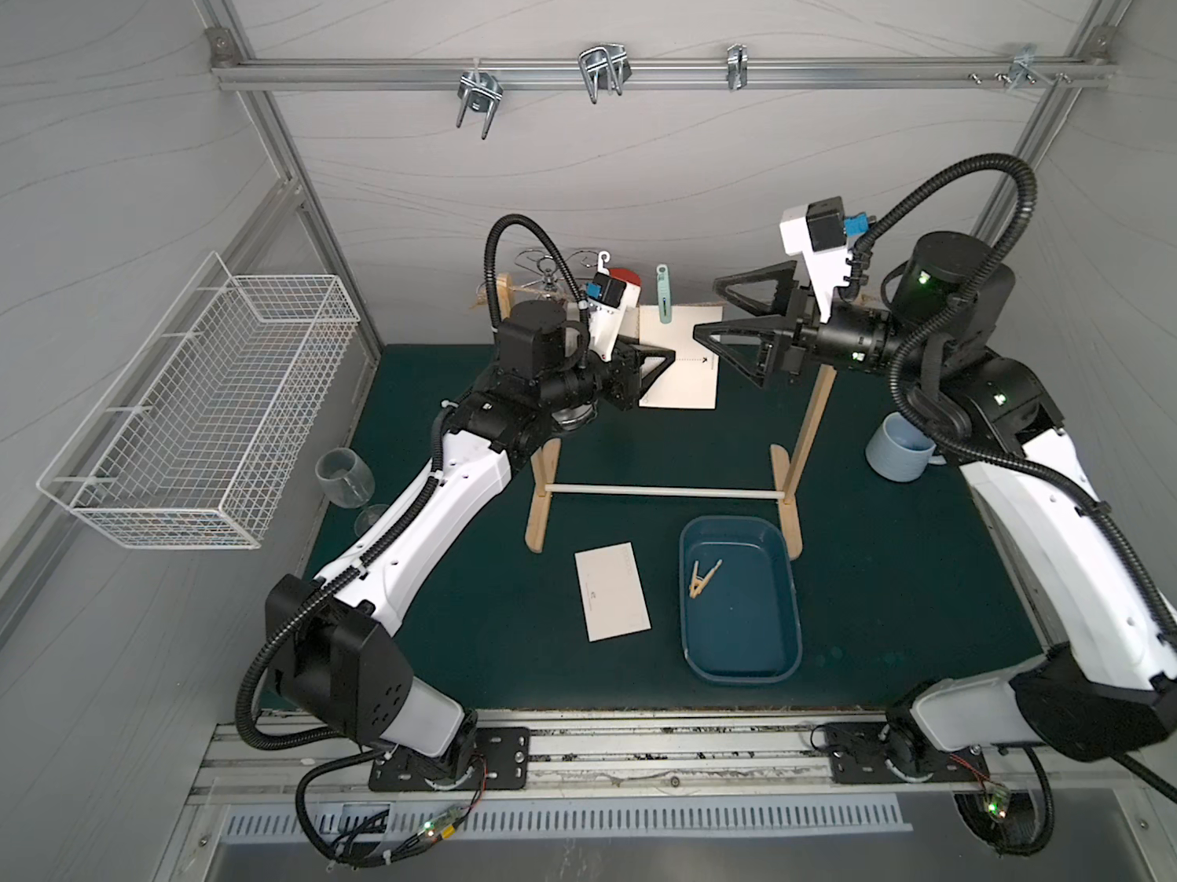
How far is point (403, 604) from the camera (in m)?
0.456
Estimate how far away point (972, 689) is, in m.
0.576
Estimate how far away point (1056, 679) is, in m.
0.453
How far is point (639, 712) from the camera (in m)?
0.796
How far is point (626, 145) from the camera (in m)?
0.920
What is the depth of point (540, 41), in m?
0.801
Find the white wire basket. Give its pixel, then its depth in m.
(230, 392), 0.736 m
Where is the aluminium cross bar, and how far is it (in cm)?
(1081, 71), 80.6 cm
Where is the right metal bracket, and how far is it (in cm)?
(1024, 67), 78.6 cm
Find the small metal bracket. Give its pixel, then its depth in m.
(738, 75), 0.796 m
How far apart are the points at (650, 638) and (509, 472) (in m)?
0.443
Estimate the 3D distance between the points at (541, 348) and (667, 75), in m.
0.497
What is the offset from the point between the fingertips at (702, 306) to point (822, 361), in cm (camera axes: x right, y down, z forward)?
10.0, 5.4, -3.5
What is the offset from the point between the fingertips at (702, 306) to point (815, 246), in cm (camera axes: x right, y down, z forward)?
7.8, -3.3, -8.6
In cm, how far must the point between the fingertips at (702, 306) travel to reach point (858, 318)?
13.7
